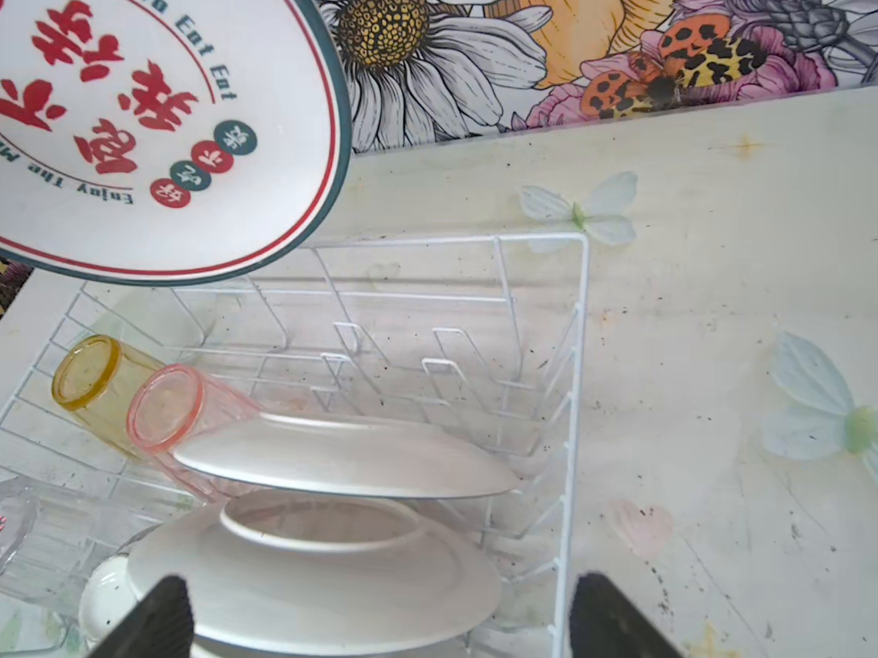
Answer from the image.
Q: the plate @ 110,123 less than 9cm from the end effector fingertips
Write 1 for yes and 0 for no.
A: 0
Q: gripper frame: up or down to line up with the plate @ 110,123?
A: up
